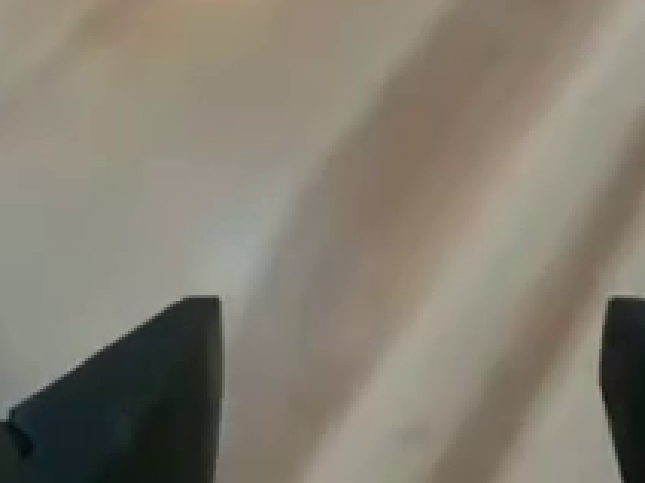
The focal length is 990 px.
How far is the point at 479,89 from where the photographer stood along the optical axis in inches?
11.57

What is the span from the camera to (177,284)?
0.794ft

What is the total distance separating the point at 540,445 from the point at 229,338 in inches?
3.55

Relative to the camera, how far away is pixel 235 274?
9.79 inches

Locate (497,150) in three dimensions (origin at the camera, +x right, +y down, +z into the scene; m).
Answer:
(0.052, -0.027, 0.291)

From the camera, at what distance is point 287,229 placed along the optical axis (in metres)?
0.257

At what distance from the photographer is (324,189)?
265mm

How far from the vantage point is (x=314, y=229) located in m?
0.260

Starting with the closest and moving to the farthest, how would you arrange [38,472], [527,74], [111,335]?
[38,472] < [111,335] < [527,74]

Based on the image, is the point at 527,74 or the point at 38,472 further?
the point at 527,74

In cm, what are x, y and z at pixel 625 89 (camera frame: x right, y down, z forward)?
(9.9, -5.0, 31.7)

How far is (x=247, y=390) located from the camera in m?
0.241

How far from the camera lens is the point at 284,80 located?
0.269m

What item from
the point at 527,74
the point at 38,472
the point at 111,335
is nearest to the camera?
the point at 38,472

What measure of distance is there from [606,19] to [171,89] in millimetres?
154

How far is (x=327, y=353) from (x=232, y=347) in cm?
2.5

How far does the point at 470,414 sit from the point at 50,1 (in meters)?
0.153

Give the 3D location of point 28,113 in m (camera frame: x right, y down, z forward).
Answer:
(-0.071, -0.031, 0.239)

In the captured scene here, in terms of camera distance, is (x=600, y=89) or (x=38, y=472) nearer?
(x=38, y=472)

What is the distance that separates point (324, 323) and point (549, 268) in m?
0.073

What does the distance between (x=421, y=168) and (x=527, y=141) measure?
0.039 metres

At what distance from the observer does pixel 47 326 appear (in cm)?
22.7
